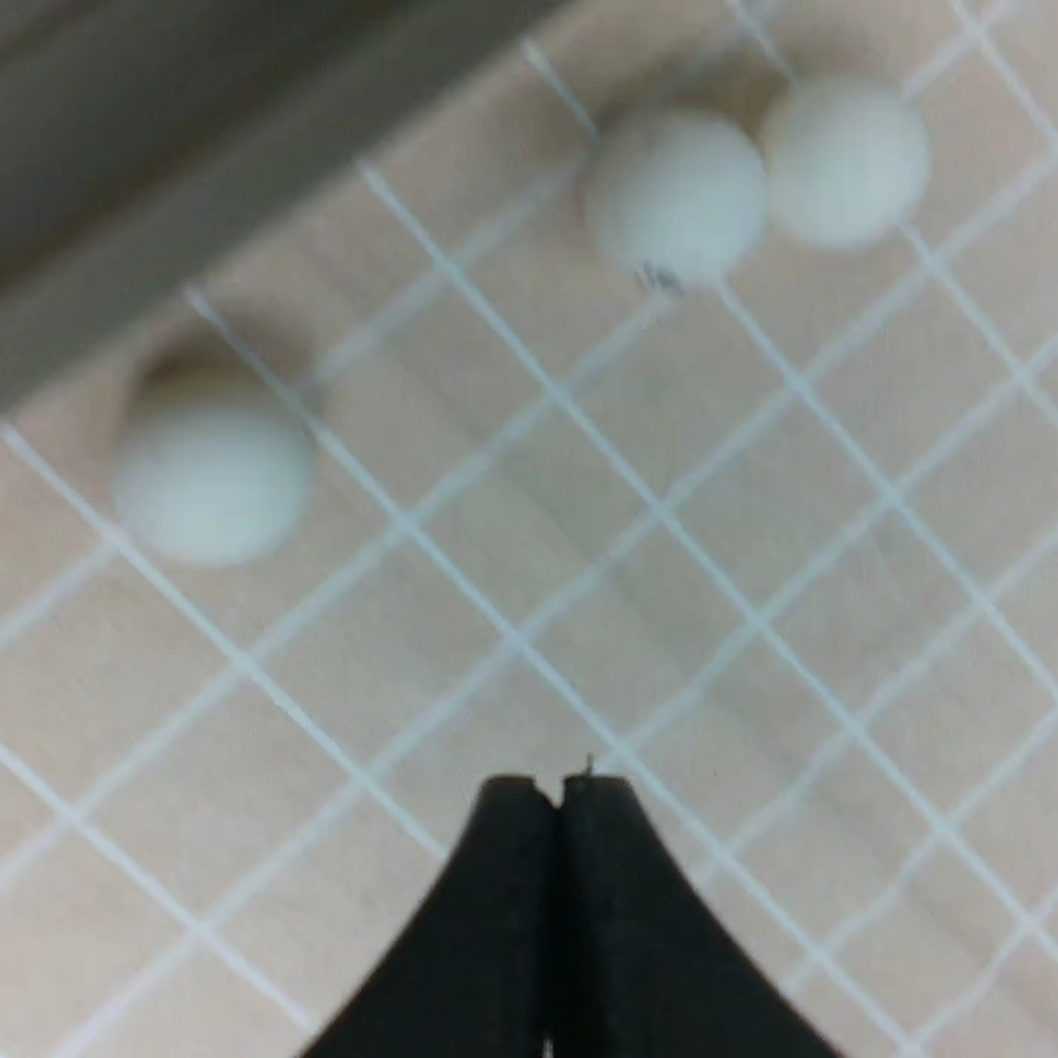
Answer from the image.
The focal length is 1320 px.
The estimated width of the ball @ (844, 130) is 35 millimeters.
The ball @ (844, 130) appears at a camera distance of 278 millimeters.
